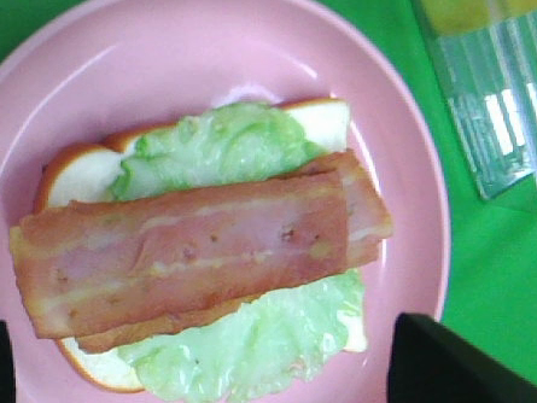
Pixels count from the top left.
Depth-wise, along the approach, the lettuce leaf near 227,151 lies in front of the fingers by 11 cm.
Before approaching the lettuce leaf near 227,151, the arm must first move 1 cm right and 1 cm up.
